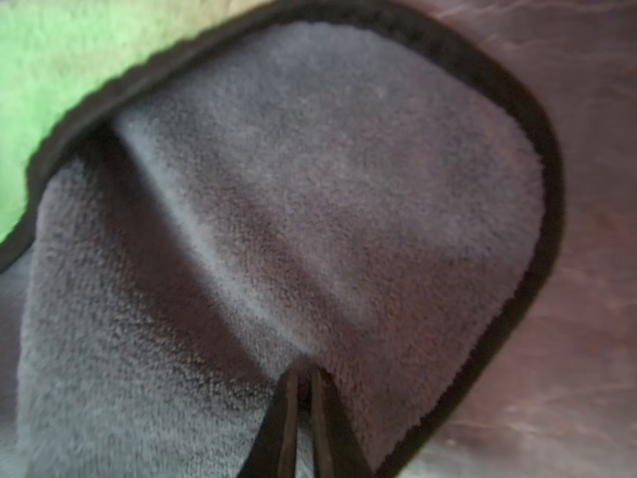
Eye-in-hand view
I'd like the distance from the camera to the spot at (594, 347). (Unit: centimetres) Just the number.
8.9
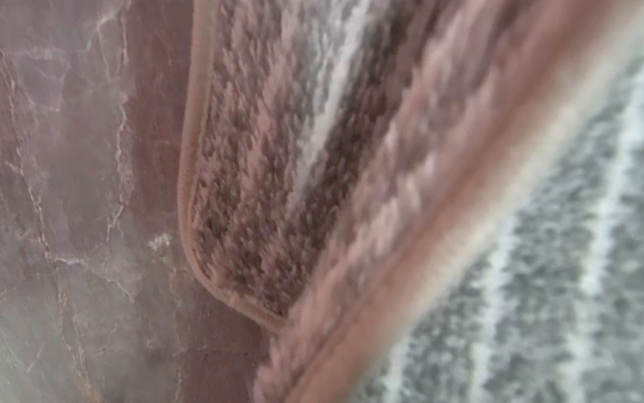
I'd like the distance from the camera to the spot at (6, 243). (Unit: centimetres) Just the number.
15.8
